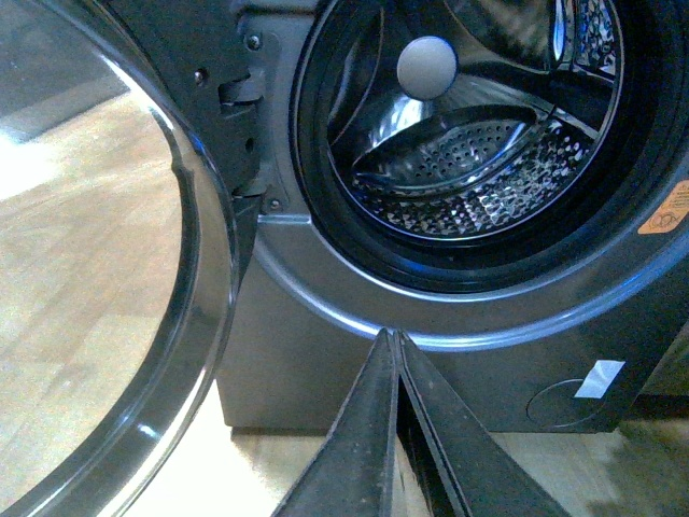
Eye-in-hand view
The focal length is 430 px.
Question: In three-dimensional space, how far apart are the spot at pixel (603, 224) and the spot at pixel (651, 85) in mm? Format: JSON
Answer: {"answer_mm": 138}

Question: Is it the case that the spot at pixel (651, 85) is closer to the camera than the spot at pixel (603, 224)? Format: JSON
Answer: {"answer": true}

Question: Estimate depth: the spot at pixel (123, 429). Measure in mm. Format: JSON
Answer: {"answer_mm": 312}

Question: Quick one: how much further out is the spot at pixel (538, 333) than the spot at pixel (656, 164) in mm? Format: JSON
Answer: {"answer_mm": 112}

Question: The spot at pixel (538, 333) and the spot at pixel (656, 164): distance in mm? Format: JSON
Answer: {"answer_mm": 222}

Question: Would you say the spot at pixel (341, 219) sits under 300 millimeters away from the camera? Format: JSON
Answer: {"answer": false}

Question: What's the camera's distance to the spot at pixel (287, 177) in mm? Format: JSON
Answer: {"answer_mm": 419}

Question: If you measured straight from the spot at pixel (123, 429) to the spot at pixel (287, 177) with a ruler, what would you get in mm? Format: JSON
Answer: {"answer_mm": 255}

